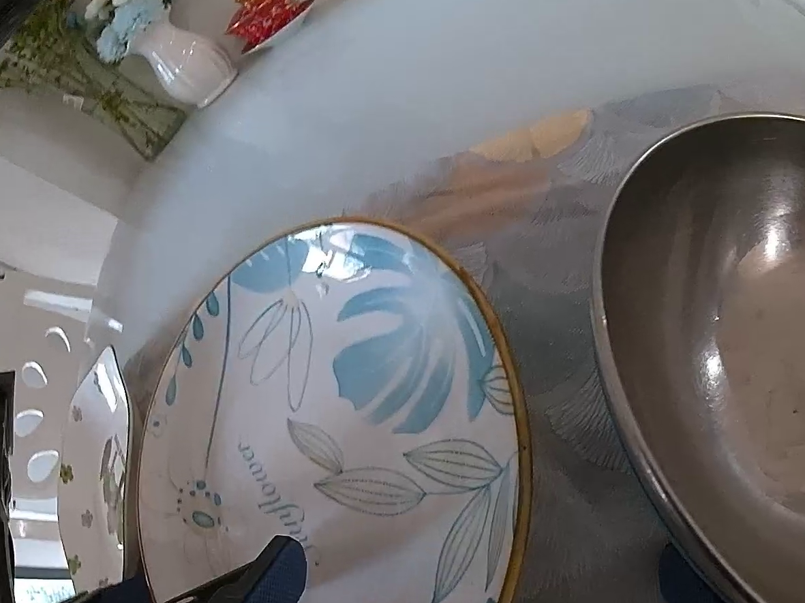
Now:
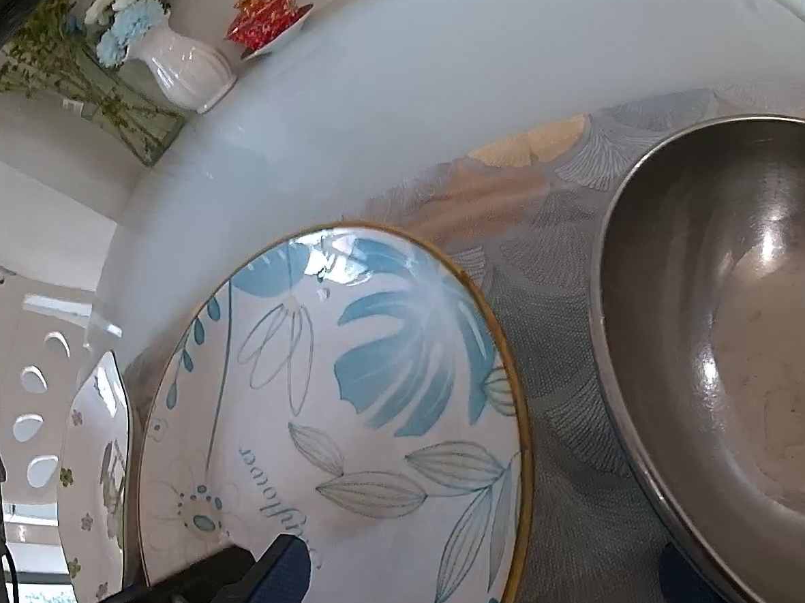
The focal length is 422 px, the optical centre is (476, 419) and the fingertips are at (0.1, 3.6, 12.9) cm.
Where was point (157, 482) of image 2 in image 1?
[156, 477]
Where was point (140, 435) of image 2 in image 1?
[139, 430]
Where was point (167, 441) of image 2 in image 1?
[166, 436]
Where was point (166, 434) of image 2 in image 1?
[165, 430]
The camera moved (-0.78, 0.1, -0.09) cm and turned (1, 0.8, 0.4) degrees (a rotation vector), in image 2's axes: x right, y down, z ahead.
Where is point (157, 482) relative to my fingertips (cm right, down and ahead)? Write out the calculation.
In image 1: (156, 477)
Lens distortion: too large to triangulate
Depth: about 17.4 cm
Right of the camera: about -16.9 cm
Down from the camera: about 3.3 cm
From the fingertips = (right, down, depth) - fingertips = (-16.9, 3.3, 17.4) - (0.1, 3.6, 12.9) = (-17.0, -0.3, 4.5) cm
Between the fingers? no
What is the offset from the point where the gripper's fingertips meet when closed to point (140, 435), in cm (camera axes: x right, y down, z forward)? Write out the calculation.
In image 1: (139, 430)
Lens distortion: too large to triangulate
Depth: about 19.3 cm
Right of the camera: about -20.2 cm
Down from the camera: about 0.9 cm
From the fingertips = (right, down, depth) - fingertips = (-20.2, 0.9, 19.3) - (0.1, 3.6, 12.9) = (-20.3, -2.7, 6.4) cm
Between the fingers? no
